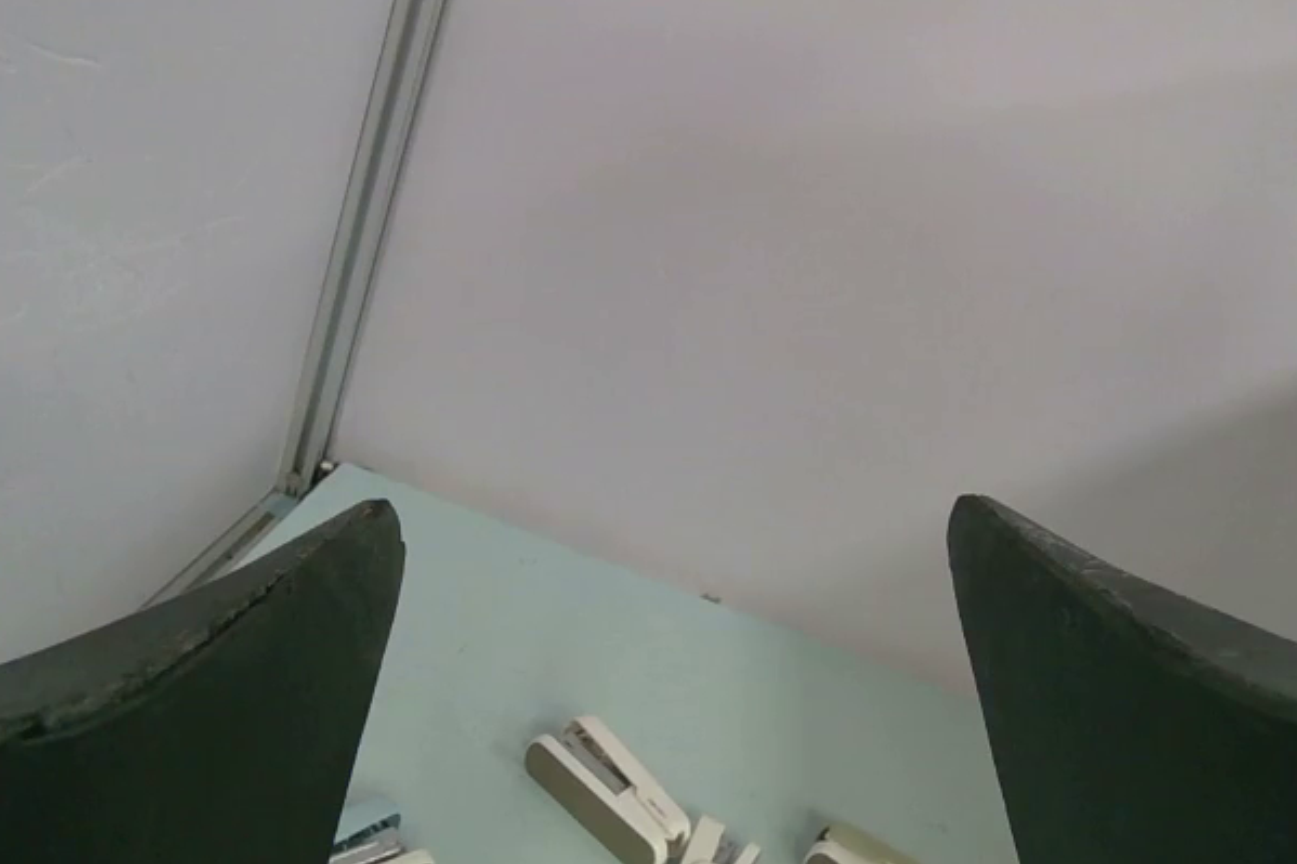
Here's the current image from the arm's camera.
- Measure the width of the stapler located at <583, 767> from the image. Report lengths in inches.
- 1.9 inches.
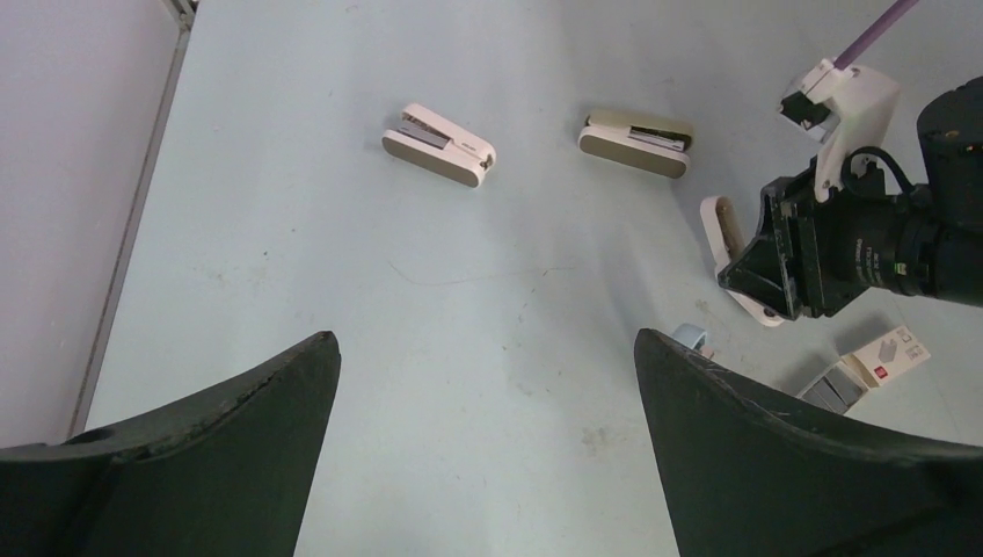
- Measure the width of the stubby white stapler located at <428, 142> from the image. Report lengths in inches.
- 1.9 inches.
